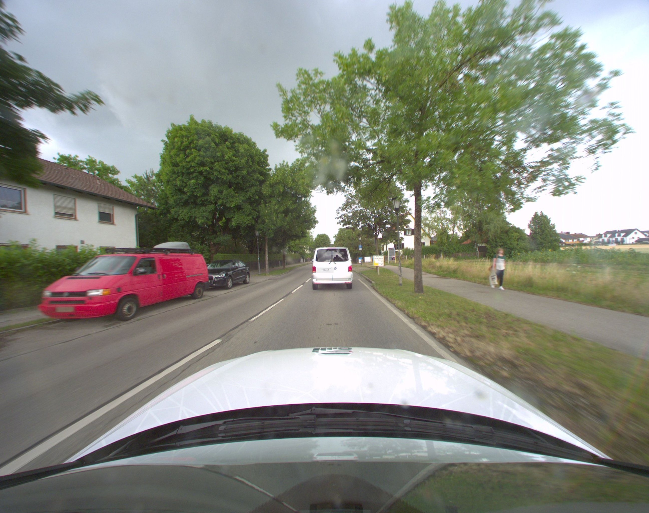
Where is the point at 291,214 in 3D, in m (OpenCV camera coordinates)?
(-3.33, -3.54, 21.25)

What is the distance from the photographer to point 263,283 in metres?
15.6

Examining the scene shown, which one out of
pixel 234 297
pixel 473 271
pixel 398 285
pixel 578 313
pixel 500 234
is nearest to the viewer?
pixel 578 313

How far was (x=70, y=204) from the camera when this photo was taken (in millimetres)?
14137

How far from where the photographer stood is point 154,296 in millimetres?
7674

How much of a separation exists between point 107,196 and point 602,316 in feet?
75.5

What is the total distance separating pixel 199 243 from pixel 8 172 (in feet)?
79.4

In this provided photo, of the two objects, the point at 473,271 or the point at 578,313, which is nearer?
the point at 578,313

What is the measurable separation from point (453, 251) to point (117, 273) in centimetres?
4250

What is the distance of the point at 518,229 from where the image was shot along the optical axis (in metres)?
36.7

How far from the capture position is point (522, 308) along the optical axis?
6673 mm

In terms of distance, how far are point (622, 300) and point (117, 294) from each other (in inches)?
537

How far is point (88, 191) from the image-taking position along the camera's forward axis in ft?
46.5

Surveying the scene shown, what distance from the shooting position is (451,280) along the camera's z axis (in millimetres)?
13883

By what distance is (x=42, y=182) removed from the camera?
5.39 m

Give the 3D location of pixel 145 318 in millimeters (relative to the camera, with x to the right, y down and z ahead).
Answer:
(-5229, 1794, 6920)

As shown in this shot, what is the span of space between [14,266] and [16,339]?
497 cm

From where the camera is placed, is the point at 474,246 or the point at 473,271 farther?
the point at 474,246

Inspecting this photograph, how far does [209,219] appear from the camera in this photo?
19.8m

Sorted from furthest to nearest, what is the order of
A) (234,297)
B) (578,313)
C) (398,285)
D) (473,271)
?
(473,271) → (398,285) → (234,297) → (578,313)

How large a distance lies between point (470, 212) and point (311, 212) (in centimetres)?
2791

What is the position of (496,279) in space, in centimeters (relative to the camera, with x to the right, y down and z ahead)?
(707, 100, 1025)

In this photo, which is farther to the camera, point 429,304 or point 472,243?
point 472,243
